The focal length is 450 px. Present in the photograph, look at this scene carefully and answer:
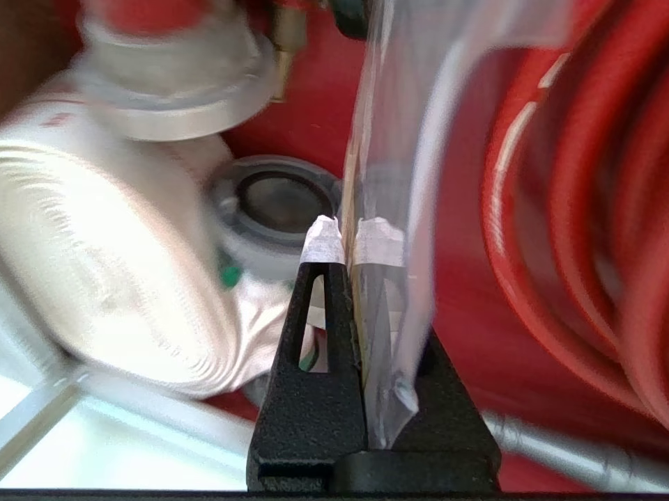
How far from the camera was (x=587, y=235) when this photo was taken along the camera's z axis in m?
0.236

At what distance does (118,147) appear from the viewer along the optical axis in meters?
0.284

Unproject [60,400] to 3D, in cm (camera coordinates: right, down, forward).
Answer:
(-26.9, 14.7, 42.4)

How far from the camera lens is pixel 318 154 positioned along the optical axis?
36.3 centimetres

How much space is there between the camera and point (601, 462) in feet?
1.339

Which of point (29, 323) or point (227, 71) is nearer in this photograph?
point (227, 71)

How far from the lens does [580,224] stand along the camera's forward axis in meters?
0.234

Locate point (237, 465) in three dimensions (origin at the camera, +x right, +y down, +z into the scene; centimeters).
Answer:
(-9.2, 20.2, 41.6)

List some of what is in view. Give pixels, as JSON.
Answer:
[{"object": "card", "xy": [395, 173]}]

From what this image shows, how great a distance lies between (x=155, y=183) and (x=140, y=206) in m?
0.021

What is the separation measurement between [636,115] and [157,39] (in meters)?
0.216

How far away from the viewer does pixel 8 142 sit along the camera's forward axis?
0.875ft

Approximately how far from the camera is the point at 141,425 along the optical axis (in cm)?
42.3

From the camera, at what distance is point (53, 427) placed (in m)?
0.420

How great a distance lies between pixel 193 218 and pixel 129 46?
0.128m

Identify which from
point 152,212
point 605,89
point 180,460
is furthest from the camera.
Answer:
point 180,460

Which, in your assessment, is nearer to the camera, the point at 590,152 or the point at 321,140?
the point at 590,152

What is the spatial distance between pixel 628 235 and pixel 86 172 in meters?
0.292
